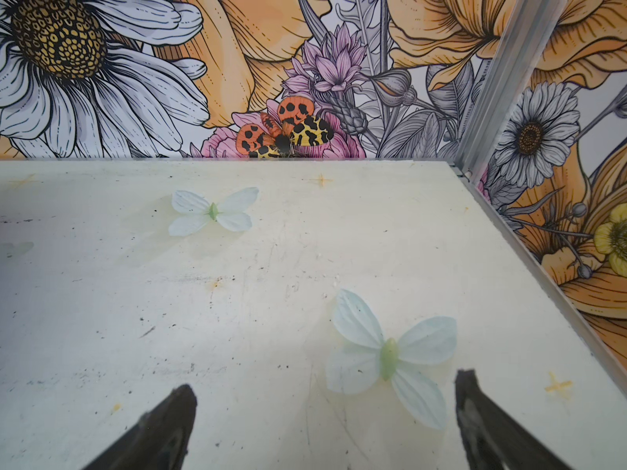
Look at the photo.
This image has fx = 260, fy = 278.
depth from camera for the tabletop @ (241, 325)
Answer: 8.4 inches
